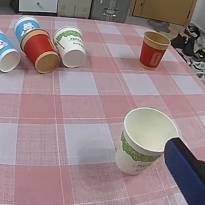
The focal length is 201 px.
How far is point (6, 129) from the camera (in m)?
0.304
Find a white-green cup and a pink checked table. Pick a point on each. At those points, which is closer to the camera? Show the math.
White-green cup: pixel (71, 47), depth ~ 43.7 cm
Pink checked table: pixel (53, 103), depth ~ 36.9 cm
Comparison: 36.9 < 43.7
Closer to the camera: pink checked table
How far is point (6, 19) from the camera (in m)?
0.655
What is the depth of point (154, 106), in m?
0.403
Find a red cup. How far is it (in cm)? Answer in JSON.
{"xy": [154, 51], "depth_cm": 47.6}
